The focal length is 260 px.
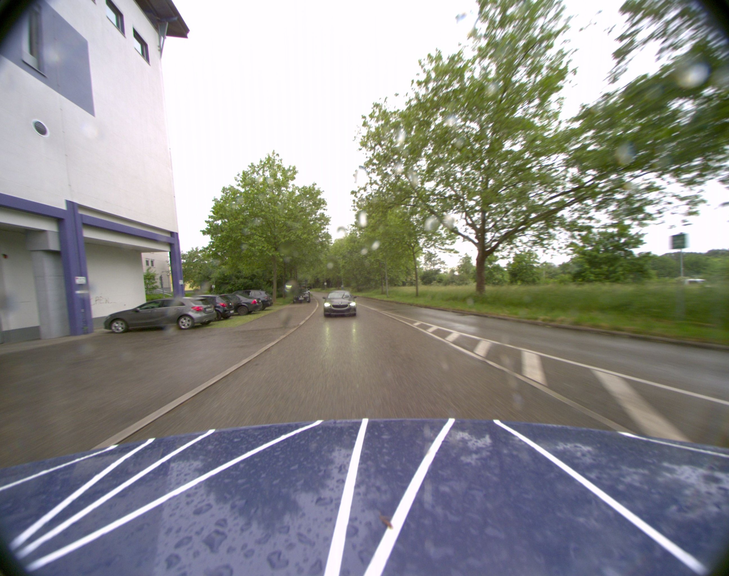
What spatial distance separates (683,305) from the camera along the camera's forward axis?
7660 millimetres

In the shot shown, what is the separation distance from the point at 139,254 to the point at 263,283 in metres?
26.5

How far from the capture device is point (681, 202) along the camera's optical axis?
1092 centimetres

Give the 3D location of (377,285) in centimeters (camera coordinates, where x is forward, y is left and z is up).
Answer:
(5507, -247, 105)

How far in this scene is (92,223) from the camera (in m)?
11.8

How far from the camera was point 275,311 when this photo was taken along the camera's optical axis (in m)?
19.2

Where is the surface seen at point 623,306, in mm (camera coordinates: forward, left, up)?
(9246, -9288, -570)

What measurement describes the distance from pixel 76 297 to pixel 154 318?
131 inches

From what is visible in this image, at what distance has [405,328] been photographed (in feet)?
34.2

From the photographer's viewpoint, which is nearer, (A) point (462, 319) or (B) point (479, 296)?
(A) point (462, 319)

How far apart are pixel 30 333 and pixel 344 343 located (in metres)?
14.0

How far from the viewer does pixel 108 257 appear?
49.1ft

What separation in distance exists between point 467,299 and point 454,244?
10.9 m

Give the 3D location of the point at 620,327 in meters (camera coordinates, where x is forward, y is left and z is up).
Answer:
(7.21, -7.18, -1.04)

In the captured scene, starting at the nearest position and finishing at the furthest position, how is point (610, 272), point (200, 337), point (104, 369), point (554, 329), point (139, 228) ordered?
1. point (104, 369)
2. point (554, 329)
3. point (200, 337)
4. point (139, 228)
5. point (610, 272)

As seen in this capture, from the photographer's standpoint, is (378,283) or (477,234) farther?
(378,283)

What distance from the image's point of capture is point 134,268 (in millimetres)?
16731

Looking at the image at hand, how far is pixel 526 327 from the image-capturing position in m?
9.50

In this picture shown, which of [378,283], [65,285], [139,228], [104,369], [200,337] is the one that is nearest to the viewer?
[104,369]

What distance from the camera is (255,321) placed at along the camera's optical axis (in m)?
13.9

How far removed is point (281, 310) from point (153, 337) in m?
10.2

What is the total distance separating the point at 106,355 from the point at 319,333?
21.1 ft

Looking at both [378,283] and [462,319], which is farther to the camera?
[378,283]
